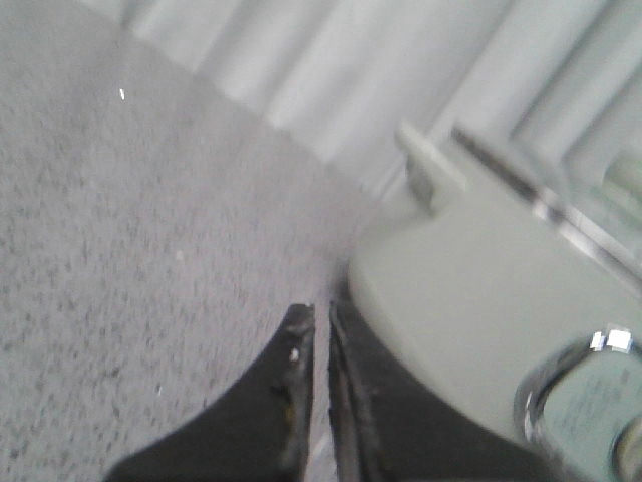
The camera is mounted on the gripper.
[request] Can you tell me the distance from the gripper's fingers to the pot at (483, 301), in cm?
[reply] 16.8
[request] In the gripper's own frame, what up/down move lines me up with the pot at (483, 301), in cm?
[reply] 5.9 down
